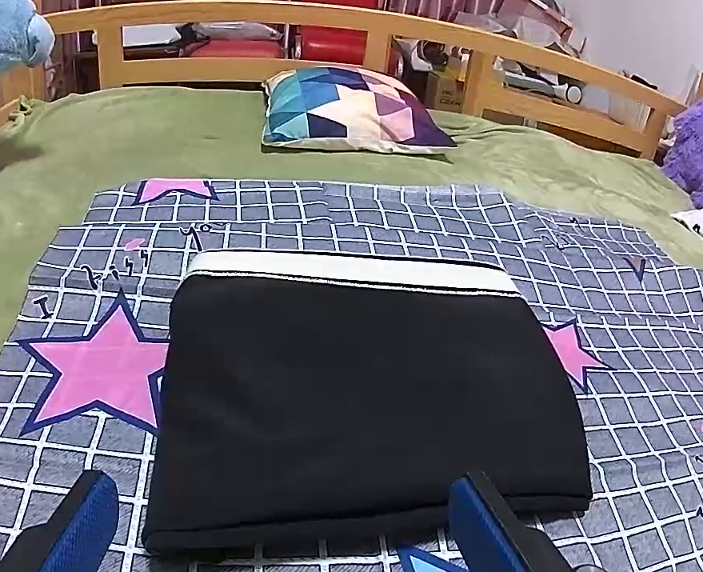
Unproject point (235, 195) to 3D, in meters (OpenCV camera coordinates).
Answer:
(-0.162, -0.131, 0.684)

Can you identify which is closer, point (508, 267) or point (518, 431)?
point (518, 431)

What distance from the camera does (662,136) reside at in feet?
4.395

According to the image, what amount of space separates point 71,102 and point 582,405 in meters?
1.195

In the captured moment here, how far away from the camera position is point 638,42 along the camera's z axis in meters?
1.640

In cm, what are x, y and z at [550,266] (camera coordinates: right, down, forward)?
(28.0, -3.3, 65.4)

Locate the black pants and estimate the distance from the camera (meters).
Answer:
(362,406), 0.348 meters

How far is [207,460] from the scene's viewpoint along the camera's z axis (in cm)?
29.3

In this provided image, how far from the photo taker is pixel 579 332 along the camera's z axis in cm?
55.3

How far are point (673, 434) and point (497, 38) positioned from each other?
1.045 metres

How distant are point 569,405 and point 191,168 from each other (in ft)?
2.149

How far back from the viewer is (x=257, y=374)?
1.166ft

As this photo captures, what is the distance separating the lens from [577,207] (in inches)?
35.77

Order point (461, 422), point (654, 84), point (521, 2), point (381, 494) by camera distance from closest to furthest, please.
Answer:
1. point (381, 494)
2. point (461, 422)
3. point (654, 84)
4. point (521, 2)

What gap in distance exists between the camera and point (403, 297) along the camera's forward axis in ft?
1.452

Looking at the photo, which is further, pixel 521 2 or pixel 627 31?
pixel 521 2

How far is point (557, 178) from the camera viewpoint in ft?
3.363

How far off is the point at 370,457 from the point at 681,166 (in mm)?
1477
